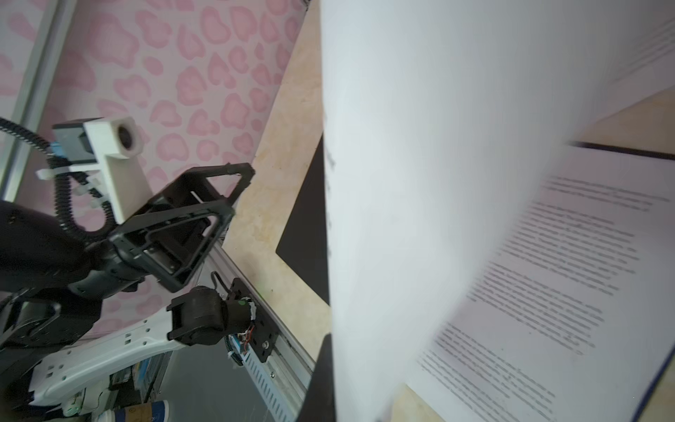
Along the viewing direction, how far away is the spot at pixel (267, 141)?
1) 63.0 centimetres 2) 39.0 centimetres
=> 1)
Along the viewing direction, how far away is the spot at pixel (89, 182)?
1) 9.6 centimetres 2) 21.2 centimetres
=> 2)
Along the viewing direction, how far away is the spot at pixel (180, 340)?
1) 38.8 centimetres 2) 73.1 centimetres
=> 1)
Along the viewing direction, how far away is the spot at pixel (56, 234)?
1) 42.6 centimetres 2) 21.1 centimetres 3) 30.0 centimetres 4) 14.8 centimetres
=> 2)
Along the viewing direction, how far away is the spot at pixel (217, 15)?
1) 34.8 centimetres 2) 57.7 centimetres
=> 2)
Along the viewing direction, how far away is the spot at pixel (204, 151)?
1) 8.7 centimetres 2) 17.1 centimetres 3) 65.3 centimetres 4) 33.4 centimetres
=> 3)
